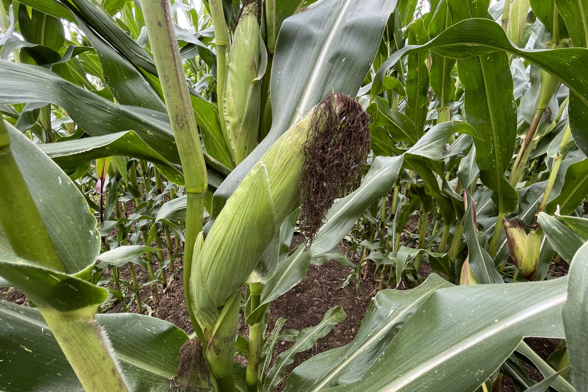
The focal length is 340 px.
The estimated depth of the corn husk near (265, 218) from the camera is 291 millimetres.
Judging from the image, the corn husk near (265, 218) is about 260 millimetres long.
